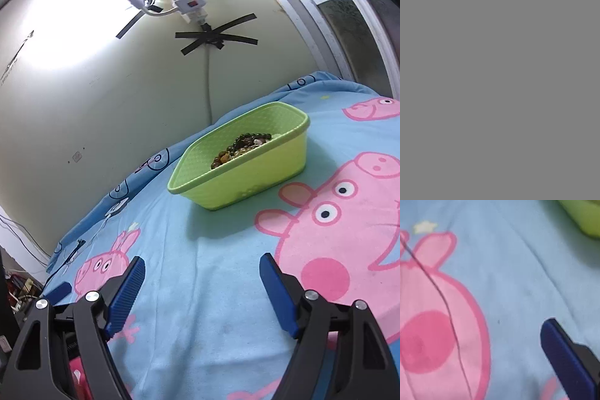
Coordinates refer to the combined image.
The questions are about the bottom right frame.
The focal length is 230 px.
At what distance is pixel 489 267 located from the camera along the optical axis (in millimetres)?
192

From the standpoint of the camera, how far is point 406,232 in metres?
0.225

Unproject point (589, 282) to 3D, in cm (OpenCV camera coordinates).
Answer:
(7.5, -1.1, 17.9)

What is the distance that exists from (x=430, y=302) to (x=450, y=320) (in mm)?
23

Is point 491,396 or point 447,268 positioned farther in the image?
point 447,268

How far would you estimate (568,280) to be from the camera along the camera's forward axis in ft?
0.598

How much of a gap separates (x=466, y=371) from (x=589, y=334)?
85 millimetres

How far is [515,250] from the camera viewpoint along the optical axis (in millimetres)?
204

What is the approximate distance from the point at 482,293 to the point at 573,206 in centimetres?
12.7

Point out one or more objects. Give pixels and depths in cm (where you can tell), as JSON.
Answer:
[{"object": "thin dark cord", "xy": [434, 283]}, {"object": "soft blue sheet", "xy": [517, 263], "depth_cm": 19.4}]

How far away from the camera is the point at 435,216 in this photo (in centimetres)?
24.4

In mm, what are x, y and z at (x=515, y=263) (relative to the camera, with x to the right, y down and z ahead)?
(14, -30, 194)

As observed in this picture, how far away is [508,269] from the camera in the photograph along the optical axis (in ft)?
0.622

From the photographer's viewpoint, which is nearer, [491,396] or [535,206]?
[491,396]

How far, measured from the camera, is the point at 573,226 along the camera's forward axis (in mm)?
227

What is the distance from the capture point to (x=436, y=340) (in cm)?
14.9

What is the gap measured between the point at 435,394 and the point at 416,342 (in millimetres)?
40

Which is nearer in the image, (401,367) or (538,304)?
(401,367)
